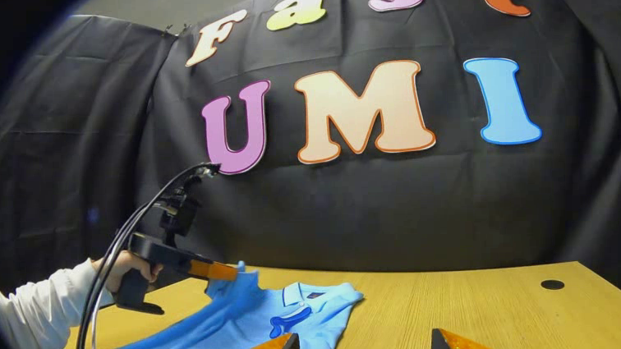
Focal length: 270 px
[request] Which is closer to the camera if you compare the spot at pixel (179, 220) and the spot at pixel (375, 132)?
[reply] the spot at pixel (179, 220)
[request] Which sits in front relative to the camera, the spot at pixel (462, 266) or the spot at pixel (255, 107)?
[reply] the spot at pixel (462, 266)
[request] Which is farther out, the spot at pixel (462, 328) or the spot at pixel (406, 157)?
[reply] The spot at pixel (406, 157), I'd say.
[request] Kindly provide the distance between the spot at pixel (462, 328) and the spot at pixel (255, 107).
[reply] About 31.6in.
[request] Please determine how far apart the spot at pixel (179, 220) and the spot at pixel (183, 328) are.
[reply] It's about 8.5in.
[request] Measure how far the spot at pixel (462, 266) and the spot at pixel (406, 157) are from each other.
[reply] The distance is about 14.0in.
